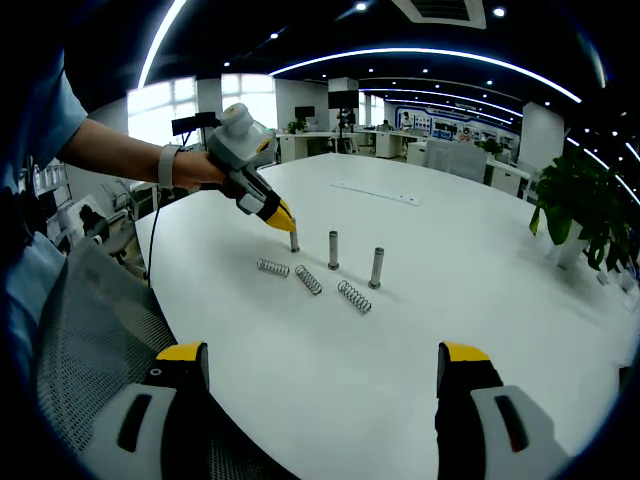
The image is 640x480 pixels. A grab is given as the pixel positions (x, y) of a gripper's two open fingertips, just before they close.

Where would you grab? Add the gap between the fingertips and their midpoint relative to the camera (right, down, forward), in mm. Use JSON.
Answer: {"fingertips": [[356, 265], [396, 273]], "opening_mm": 55, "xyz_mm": [68, 29, 268]}

